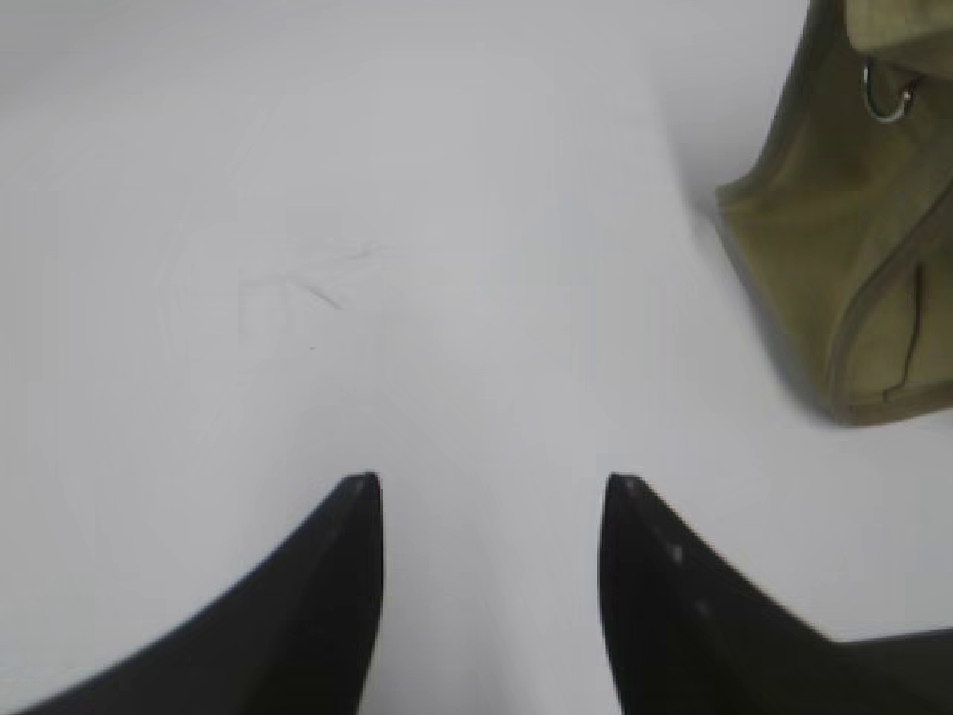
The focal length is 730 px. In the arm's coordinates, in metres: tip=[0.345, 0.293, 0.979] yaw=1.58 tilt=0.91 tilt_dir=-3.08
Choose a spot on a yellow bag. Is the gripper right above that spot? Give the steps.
Yellow bag: pixel (849, 253)
Going straight down, the gripper lands at: (520, 693)
Gap right in the picture ≈ 0.158 m
Gap up in the picture ≈ 0.179 m
Picture right, in the arm's axes = (cos(yaw), sin(yaw)) = (cos(1.58), sin(1.58)) = (-0.009, 1.000)
Picture up, in the arm's axes = (-sin(yaw), cos(yaw)) = (-1.000, -0.009)
Move = gap right × picture right + gap up × picture up = 0.158 × (-0.009, 1.000) + 0.179 × (-1.000, -0.009) = (-0.180, 0.156) m
Target = tip + move = (0.345, 0.293) + (-0.180, 0.156) = (0.165, 0.449) m
Length of the move = √((-0.180)² + 0.156²) = 0.238 m
Lined up (within 0.02 m)? 0.238 ≥ 0.02, so no
